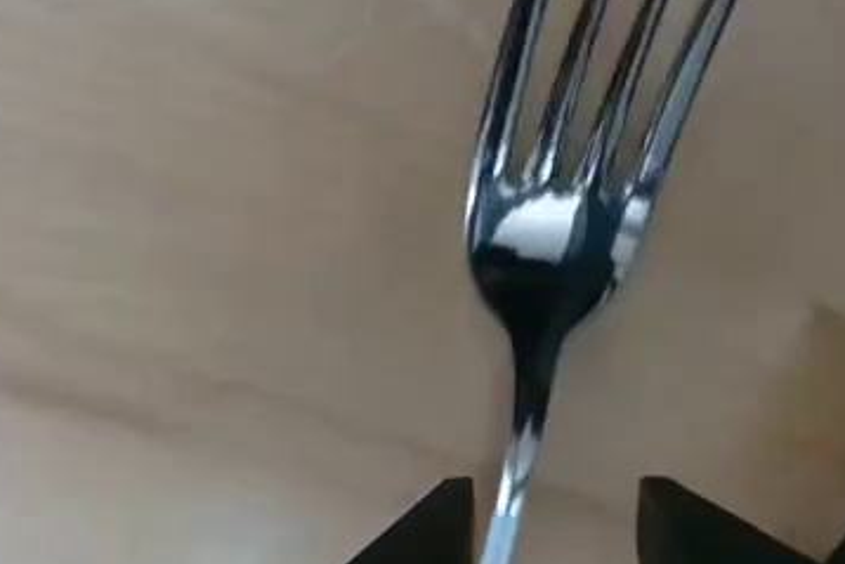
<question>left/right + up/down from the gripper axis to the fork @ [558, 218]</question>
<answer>0.1 cm left / 3.9 cm up.</answer>
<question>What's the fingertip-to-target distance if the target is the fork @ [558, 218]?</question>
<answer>About 4.0 cm.</answer>
